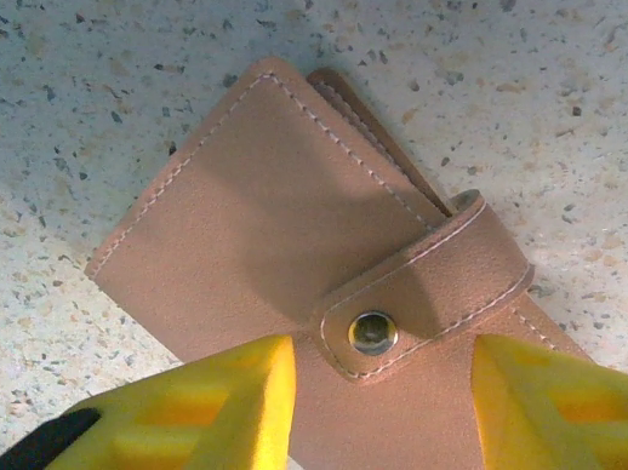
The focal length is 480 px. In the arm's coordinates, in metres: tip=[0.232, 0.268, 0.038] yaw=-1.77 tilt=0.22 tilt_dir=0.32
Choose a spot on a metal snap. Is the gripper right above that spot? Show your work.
Metal snap: pixel (372, 333)
Where the gripper would land: (384, 352)
Gap right in the image ≈ -0.003 m
Gap up in the image ≈ 0.004 m
Image right, in the arm's axes = (cos(yaw), sin(yaw)) = (cos(-1.77), sin(-1.77)) = (-0.198, -0.980)
Image up, in the arm's axes = (-sin(yaw), cos(yaw)) = (0.980, -0.198)
Move = gap right × image right + gap up × image up = -0.003 × (-0.198, -0.980) + 0.004 × (0.980, -0.198) = (0.005, 0.002) m
New position = tip + move = (0.232, 0.268) + (0.005, 0.002) = (0.237, 0.270) m
Length of the move = √(0.005² + 0.002²) = 0.005 m
Lined up (within 0.02 m)? 0.005 < 0.02, so yes
